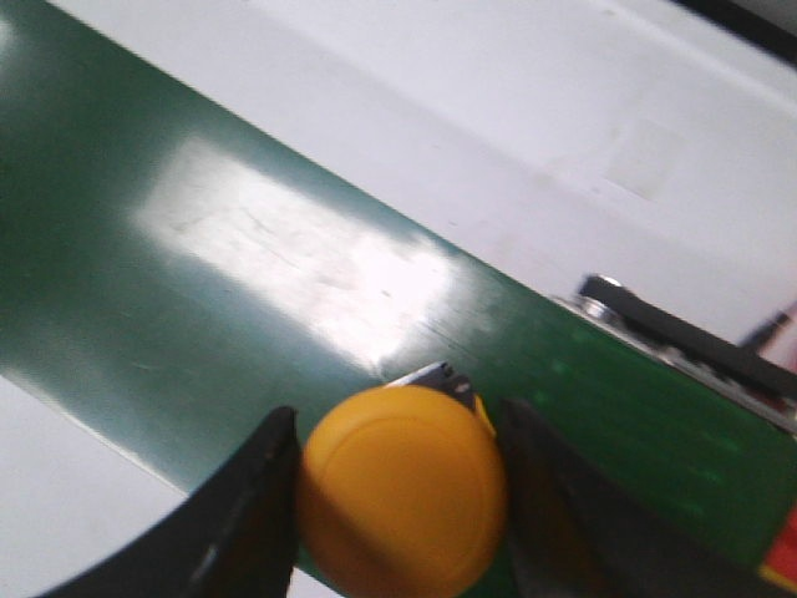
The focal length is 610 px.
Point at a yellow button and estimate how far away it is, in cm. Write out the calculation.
Position in the image: (402, 488)
Opposite edges: (298, 492), (506, 492)
Size in the image = 506 - 298 = 208 px
Actual size ≈ 3.4 cm
Depth = focal length · actual size / size in the image = 610 · 3.4 / 208 = 10.0 cm
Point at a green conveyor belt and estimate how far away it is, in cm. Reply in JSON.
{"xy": [197, 280], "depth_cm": 26.3}
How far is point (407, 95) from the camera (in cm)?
34.6
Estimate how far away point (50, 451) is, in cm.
32.7
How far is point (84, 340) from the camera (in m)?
0.262
